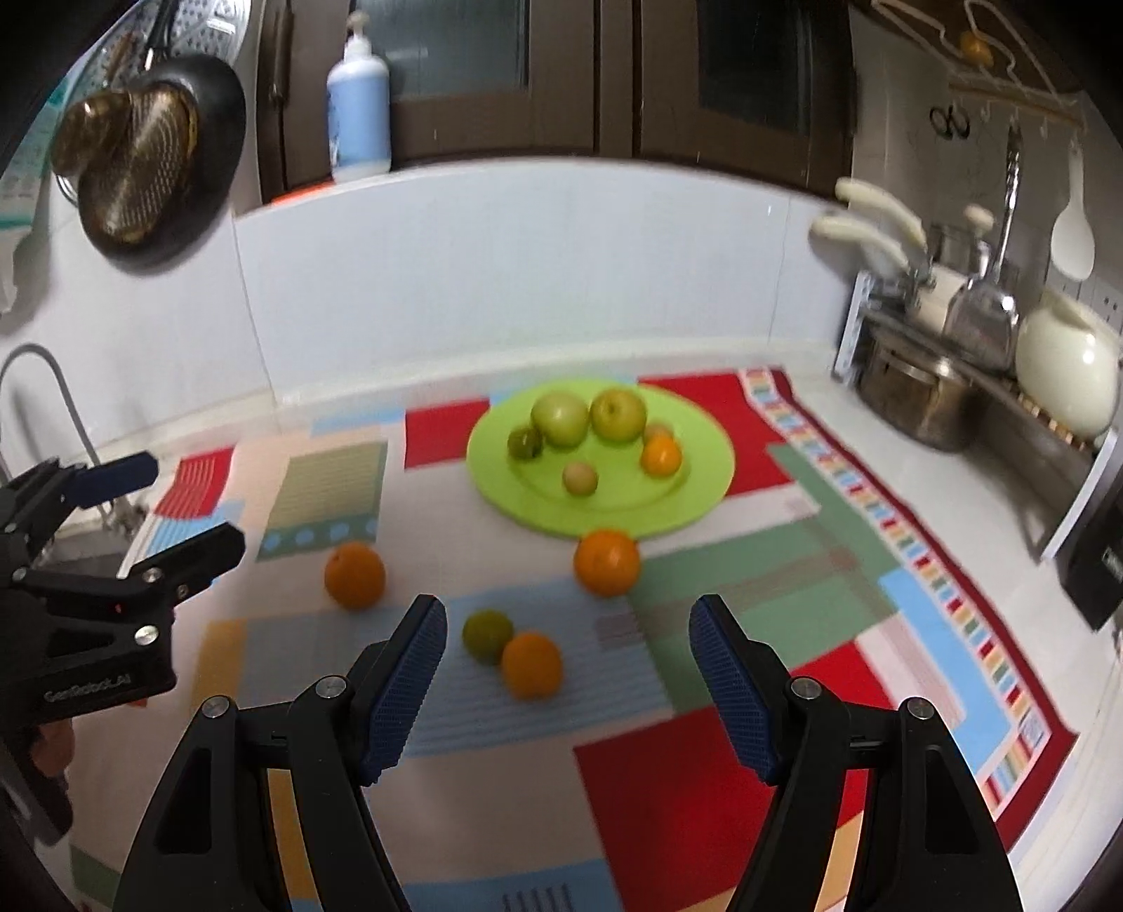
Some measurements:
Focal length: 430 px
**Nudge the small orange fruit @ x=352, y=574 a little rightward in the picture: are the green apple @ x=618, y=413 and the small orange fruit @ x=352, y=574 then further apart or closer together?**
closer together

**Which way should the small orange fruit @ x=352, y=574 slide to reach the nearer side edge of the photo, right or left?**
left

**Would a gripper entering from the left border of the photo reach the metal pot @ x=914, y=387 sooner than one entering from the right border?**
no

**If a portrait-mode effect kept the foreground crisp and blurred the background, which of the small orange fruit @ x=352, y=574 or the green apple would end up blurrier?**
the green apple

**Moving straight at a fixed speed, which of the green apple or the small orange fruit @ x=352, y=574 would take the camera more seconds to touch?**
the green apple

